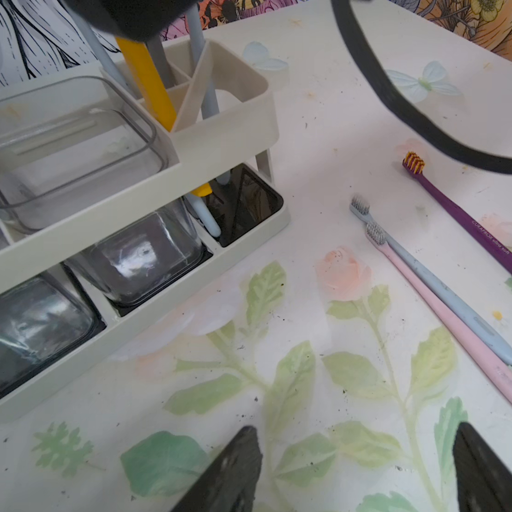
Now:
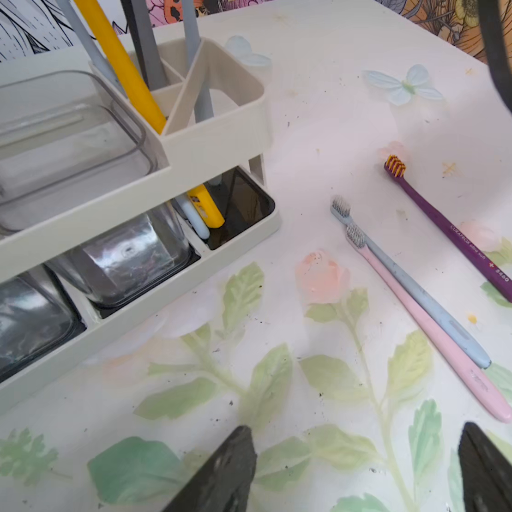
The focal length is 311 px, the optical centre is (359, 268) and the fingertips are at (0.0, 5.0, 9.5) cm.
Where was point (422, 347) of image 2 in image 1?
[445, 344]
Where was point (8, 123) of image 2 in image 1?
[28, 130]
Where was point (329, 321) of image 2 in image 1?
[351, 318]
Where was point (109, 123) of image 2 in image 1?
[121, 126]
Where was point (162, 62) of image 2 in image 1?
[169, 64]
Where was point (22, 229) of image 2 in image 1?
[42, 228]
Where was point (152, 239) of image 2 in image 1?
[165, 238]
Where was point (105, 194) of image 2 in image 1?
[117, 193]
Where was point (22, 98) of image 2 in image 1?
[39, 105]
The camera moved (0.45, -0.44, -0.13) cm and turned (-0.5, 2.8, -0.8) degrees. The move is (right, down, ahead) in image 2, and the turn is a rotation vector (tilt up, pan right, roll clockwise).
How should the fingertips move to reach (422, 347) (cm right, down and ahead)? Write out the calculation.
Same point in image 1: (445, 344)
Lens distortion: small
Corrected for the turn = (445, 344) rotated by (0.5, -2.8, 0.8) degrees = (428, 341)
Shift in x = 428 − 422 = 6 px, too small to triangulate
Depth by eye ≈ 24.0 cm
Right of the camera ≈ 4.9 cm
Down from the camera ≈ 5.7 cm
Offset = (right, down, depth) − fingertips = (4.9, 5.7, 24.0) − (0.0, 5.0, 9.5) = (4.9, 0.7, 14.5) cm
Between the fingers? no
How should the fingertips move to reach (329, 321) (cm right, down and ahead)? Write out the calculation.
Same point in image 1: (351, 318)
Lens distortion: small
Corrected for the turn = (351, 318) rotated by (0.5, -2.8, 0.8) degrees = (335, 315)
Shift in x = 335 − 329 = 6 px, too small to triangulate
Depth by eye ≈ 24.0 cm
Right of the camera ≈ -2.3 cm
Down from the camera ≈ 3.8 cm
Offset = (right, down, depth) − fingertips = (-2.3, 3.8, 24.0) − (0.0, 5.0, 9.5) = (-2.3, -1.2, 14.5) cm
Between the fingers? no
